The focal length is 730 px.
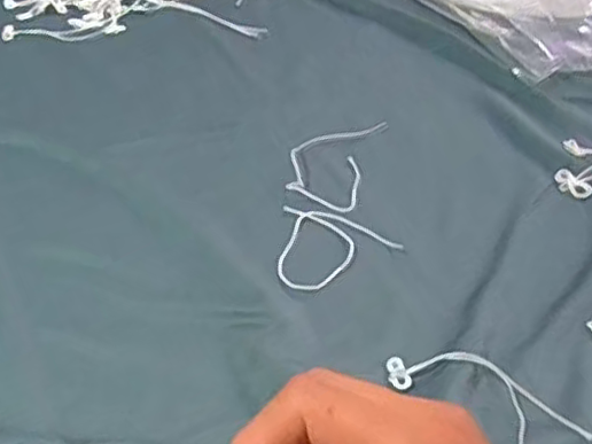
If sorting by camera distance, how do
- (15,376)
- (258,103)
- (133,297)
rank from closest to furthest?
(15,376), (133,297), (258,103)

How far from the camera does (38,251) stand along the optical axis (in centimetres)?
55.1

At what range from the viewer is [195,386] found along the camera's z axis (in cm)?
46.4

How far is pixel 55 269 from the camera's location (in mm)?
540

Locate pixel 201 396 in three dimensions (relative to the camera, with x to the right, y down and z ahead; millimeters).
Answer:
(-60, 110, 457)

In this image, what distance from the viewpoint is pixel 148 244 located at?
55.7 centimetres

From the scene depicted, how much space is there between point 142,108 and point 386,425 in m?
0.526

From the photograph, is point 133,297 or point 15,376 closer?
point 15,376

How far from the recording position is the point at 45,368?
473 millimetres

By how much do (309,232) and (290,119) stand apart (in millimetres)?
174

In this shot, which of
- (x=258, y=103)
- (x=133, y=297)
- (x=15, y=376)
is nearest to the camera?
(x=15, y=376)

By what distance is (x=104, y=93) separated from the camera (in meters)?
0.721

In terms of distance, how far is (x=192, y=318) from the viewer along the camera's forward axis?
506 mm

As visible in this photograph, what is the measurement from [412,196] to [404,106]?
156 mm

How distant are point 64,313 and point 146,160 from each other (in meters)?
0.176

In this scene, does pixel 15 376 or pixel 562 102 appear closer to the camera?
pixel 15 376

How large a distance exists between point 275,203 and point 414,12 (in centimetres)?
41.0

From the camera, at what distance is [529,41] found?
821 mm

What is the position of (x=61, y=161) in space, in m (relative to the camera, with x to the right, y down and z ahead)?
(-0.203, -0.053, 0.628)

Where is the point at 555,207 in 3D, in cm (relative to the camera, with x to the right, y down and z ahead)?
(22.2, -1.3, 62.9)

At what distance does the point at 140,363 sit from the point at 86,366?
0.035 metres

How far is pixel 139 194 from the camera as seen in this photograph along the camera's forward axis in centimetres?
59.8

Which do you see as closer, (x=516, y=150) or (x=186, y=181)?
(x=186, y=181)
